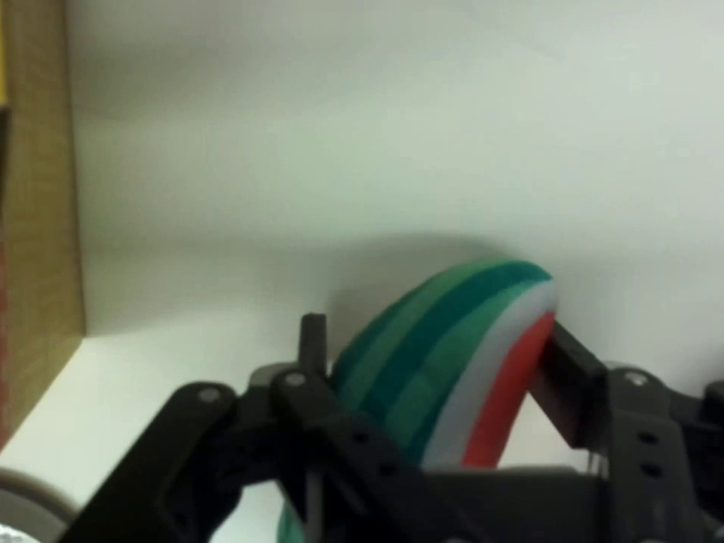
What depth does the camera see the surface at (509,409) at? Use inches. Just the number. 6
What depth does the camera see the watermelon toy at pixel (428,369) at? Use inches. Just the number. 5
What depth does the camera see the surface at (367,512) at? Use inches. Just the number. 3
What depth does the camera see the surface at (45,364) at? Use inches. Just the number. 6
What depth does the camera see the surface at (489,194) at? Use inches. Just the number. 7
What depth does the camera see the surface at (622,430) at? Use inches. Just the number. 4
